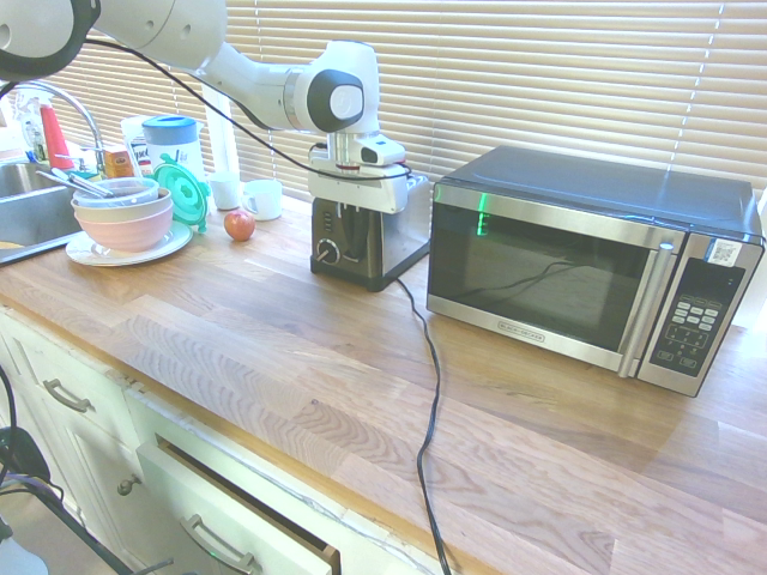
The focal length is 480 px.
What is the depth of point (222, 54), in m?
0.63
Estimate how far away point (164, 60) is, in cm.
50.3
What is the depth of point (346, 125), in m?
0.69
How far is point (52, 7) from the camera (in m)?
0.33
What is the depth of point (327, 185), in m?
0.84
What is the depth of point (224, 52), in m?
0.63
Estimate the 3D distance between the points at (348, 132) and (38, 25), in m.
0.46
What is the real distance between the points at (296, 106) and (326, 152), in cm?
17.7
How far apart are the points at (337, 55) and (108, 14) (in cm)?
31.6
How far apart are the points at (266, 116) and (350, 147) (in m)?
0.13
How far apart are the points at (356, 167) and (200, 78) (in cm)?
26.0
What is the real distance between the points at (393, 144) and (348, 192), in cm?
11.3
